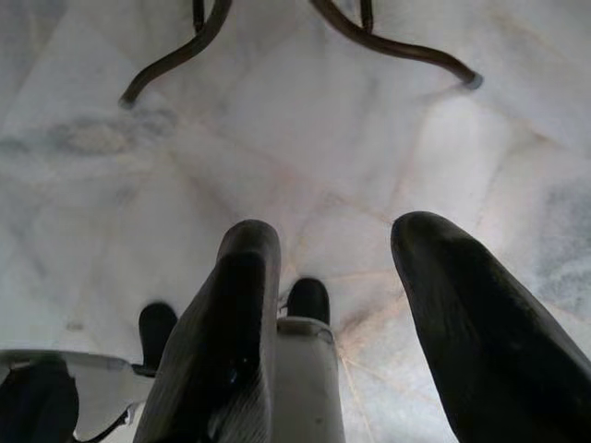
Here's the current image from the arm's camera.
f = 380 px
**Could you estimate how far the spot at column 19, row 263 is from the camera? Measure in centimeters.**
69.9

**how far between the spot at column 365, row 158 and the pale floor @ column 369, row 138
Measure in centimeters.**
3.6

**Which is more close to camera, the pale floor @ column 369, row 138 or the spot at column 449, row 401?**
spot at column 449, row 401

**How far is the spot at column 216, row 273 from where the picture was taken? Measure in centimeters.**
7.7

**What distance is there between the spot at column 338, row 49 and the spot at column 449, row 401? Measure in centimeters.**
69.5

**Check whether the distance from the camera to the spot at column 532, row 41 exceeds 30 cm. (yes/no)**
Yes.

**What's the spatial distance between the spot at column 376, row 229 and the spot at column 19, row 263? Measure in centimeters.**
66.4

